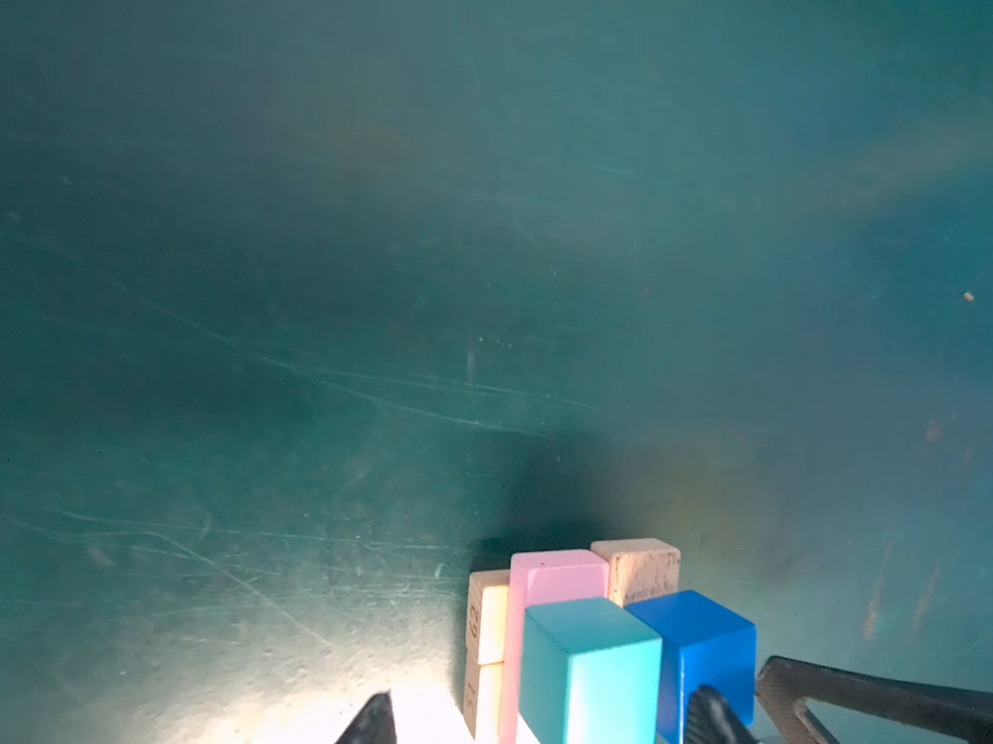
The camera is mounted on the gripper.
Q1. If the camera pans right, does the blue cube seen at (705, 634) leave the frame later or earlier than whatever is at the centre right now?
A. earlier
B. later
A1. B. later

Q2. If a laser pointer held at the blue cube seen at (705, 634) put its dot on the pink bar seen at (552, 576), in which direction across the image was it shining, left or right?
A. right
B. left
A2. B. left

